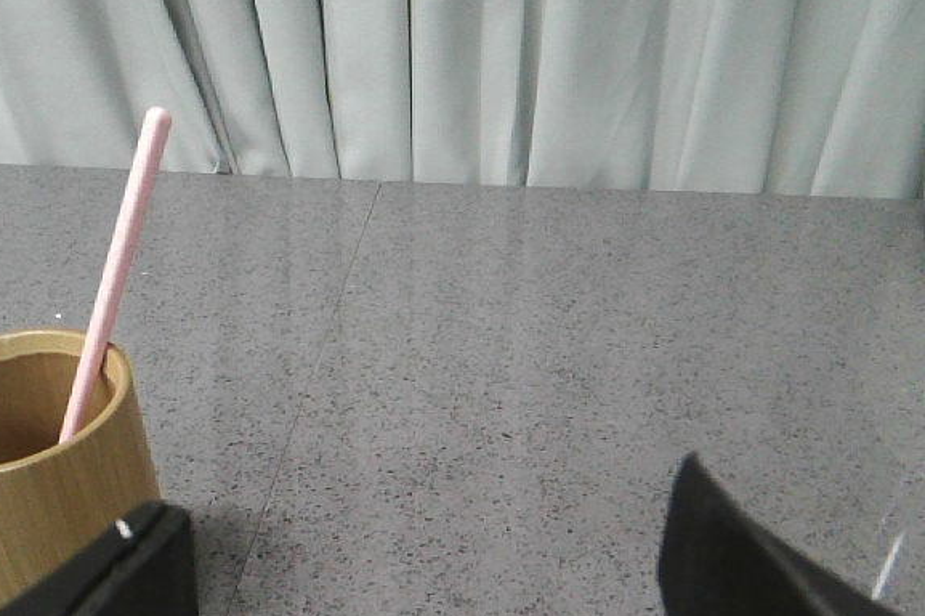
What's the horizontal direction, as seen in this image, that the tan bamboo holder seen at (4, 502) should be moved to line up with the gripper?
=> right
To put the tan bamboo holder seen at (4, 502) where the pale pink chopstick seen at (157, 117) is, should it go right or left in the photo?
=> right
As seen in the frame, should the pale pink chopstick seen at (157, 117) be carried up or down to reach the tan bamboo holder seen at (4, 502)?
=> down
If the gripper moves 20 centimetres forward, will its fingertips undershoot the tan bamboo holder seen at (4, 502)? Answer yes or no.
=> no
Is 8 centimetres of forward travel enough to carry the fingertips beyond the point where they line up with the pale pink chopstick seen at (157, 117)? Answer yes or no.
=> no
